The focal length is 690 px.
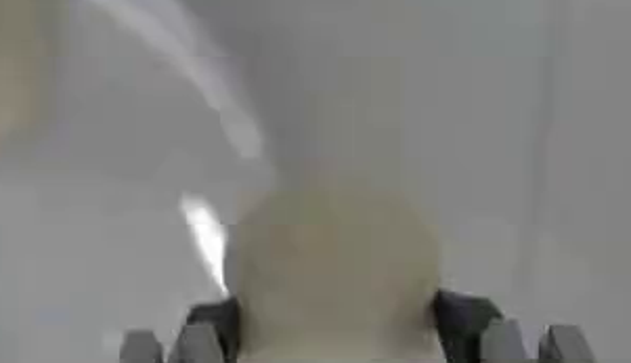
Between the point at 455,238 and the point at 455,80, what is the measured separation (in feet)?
0.29

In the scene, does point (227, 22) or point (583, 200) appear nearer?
point (227, 22)

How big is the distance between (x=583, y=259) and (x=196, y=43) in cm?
28.0

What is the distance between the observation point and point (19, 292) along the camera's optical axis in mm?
300

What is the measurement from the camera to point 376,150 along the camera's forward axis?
1.214 feet

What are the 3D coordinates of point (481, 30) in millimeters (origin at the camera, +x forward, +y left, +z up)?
(392, -95, 87)

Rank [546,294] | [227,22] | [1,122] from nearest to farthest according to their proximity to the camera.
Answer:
[1,122]
[227,22]
[546,294]

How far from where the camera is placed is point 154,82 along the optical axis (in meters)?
0.31

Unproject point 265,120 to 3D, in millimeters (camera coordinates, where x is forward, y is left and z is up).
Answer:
(343, 25, 31)

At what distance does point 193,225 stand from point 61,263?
6.1cm

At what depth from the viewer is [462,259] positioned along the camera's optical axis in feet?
1.30

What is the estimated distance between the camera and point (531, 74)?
40.8 centimetres

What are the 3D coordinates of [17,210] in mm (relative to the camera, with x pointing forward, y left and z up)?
(298, 130, -13)

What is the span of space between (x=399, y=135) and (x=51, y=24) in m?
0.19

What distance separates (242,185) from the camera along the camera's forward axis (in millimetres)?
330

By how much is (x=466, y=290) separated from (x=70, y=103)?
24.0cm

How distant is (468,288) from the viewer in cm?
40.0

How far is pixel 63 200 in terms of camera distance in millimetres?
305

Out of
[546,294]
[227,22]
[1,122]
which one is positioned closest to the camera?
[1,122]

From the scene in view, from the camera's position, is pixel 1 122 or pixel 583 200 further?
pixel 583 200

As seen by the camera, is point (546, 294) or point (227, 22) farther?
point (546, 294)

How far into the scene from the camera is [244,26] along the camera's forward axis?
33.5 cm

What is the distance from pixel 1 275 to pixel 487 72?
277 millimetres
